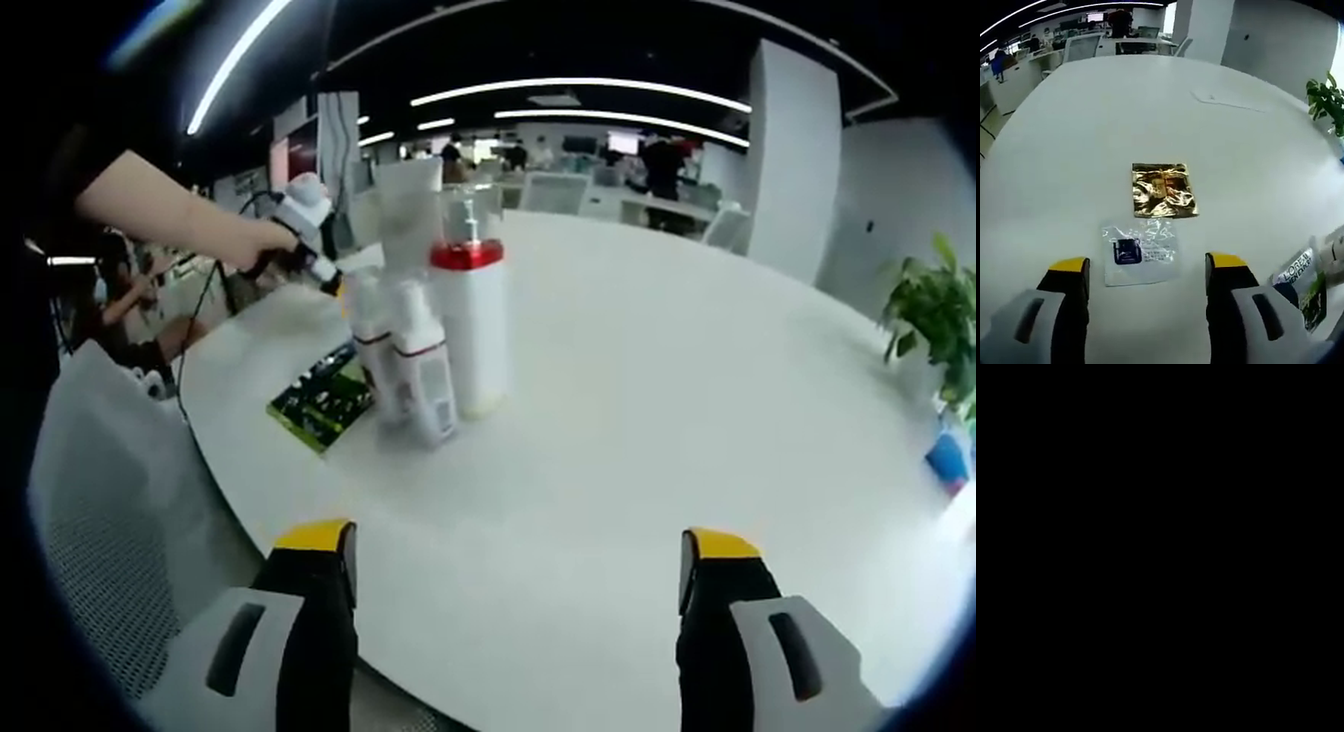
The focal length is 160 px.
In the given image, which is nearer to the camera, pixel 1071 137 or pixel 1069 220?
pixel 1069 220

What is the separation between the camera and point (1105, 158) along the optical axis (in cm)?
18.1

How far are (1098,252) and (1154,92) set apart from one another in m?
0.32

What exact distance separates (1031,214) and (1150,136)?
179mm

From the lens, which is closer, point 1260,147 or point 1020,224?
point 1020,224

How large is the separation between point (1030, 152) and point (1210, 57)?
3046 millimetres

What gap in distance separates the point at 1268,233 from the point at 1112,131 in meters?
0.24

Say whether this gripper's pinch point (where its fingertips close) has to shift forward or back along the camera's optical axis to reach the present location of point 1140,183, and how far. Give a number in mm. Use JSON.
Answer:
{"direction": "forward", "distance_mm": 43}

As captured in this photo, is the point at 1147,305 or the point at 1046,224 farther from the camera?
the point at 1046,224

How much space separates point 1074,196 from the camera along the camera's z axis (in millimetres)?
147

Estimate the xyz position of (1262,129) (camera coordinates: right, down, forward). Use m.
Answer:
(0.224, -0.114, 0.289)

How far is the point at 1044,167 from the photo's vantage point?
162 mm

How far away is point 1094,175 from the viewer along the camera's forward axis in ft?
0.54

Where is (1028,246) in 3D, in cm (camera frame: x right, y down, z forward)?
(-12.8, 6.4, 10.6)

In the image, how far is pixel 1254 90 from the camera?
1.634 ft

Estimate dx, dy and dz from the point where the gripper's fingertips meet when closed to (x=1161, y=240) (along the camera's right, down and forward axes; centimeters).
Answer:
(1.4, 0.2, 1.1)

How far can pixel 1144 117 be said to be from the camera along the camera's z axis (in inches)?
9.54

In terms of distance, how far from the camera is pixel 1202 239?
0.14 meters

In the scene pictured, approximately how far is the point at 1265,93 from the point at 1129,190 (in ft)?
2.47

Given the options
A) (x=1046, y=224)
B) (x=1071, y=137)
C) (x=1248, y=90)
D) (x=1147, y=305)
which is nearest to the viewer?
(x=1147, y=305)

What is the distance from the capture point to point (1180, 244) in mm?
134

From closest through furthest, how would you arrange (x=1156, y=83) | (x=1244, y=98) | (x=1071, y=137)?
(x=1071, y=137) < (x=1156, y=83) < (x=1244, y=98)

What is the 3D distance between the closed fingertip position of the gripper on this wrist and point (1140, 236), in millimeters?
11

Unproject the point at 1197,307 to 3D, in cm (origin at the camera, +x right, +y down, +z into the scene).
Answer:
(3.2, 10.4, 10.1)

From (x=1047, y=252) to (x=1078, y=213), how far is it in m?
0.05

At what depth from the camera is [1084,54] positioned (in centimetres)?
99.1

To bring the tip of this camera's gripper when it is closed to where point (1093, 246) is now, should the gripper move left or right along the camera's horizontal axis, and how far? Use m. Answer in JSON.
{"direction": "left", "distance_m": 0.045}
